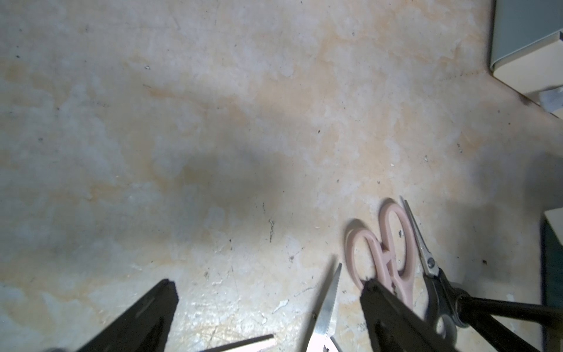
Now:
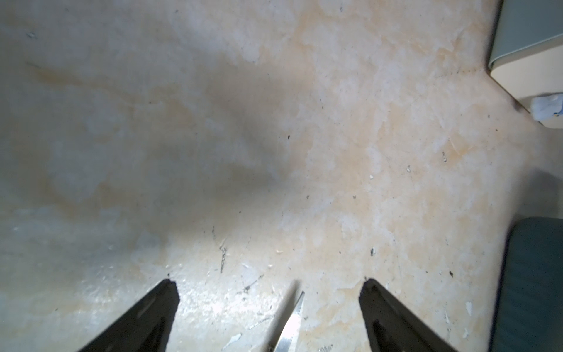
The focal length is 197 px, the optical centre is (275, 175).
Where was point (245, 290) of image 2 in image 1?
[290, 260]
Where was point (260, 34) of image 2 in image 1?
[293, 56]
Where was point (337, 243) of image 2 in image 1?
[367, 223]
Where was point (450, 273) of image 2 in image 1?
[484, 261]
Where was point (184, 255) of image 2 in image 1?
[242, 225]
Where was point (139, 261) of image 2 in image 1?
[209, 227]
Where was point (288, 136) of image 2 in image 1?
[319, 131]
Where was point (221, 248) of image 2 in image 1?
[269, 221]
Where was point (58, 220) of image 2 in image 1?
[156, 192]
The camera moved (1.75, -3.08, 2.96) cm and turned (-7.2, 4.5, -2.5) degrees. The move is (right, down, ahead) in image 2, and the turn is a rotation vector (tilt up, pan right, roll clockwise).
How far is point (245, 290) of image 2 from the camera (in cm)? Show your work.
Match in image 1: (290, 260)
Lens distortion: small, but non-square pixels can throw off triangulation
Depth ≈ 13.5 cm
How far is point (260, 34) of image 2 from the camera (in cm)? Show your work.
Match in image 1: (293, 56)
Lens distortion: small, but non-square pixels can throw off triangulation
Depth ≈ 13.0 cm
